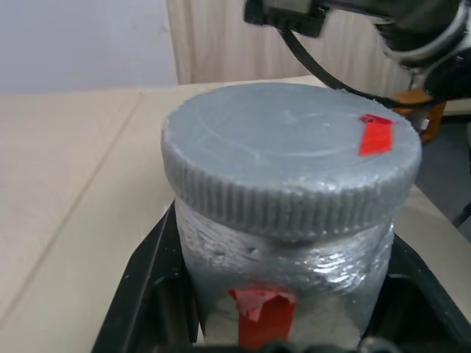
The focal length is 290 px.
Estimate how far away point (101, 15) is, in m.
0.819
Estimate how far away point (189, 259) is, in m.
0.061
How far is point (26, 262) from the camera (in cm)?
25.9
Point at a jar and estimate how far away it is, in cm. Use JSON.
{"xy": [282, 206], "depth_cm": 4.9}
